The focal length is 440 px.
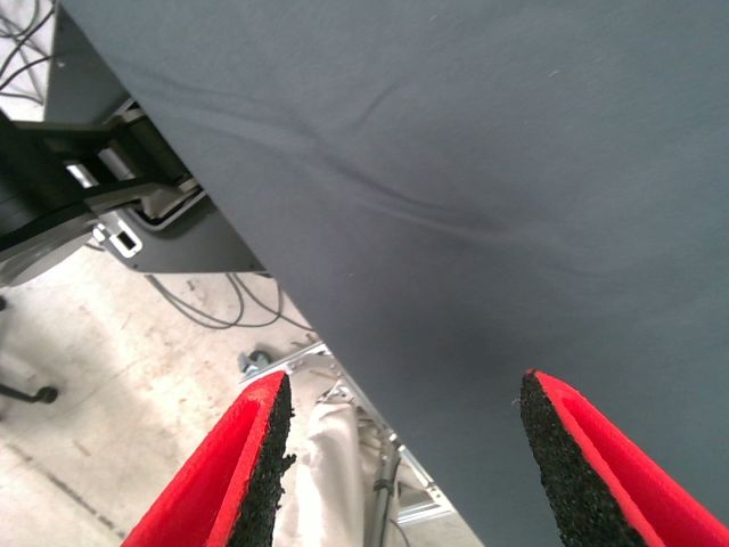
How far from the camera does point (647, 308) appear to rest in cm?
20.3

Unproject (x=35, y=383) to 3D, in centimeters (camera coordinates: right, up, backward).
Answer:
(-129.5, -39.8, -169.3)

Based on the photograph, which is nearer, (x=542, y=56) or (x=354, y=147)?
(x=542, y=56)

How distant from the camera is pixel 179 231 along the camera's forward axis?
35.11 inches

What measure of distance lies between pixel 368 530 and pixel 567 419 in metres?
1.090

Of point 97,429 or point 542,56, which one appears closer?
point 542,56

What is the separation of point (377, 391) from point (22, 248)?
0.356 metres

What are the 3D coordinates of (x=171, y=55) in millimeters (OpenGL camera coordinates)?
(-86, 99, -190)

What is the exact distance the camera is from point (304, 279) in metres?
0.227

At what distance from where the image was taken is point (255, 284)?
1.323 m

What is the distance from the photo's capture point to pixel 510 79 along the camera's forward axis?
0.173 metres

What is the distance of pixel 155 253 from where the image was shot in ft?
3.045

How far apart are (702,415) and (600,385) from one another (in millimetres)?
54

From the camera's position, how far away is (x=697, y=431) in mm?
226

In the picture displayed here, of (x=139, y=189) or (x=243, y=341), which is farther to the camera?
(x=243, y=341)

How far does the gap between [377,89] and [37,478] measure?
2.531m

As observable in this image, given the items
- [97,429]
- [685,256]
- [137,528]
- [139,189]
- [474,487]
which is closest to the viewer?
[137,528]

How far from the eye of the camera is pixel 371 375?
245 mm

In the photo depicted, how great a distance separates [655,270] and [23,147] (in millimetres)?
556

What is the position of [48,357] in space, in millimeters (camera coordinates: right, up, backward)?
(-1189, -283, -1616)

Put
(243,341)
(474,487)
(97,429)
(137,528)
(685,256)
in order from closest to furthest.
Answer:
(137,528), (685,256), (474,487), (243,341), (97,429)

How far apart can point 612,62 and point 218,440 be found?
18.6cm

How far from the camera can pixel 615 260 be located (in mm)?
197
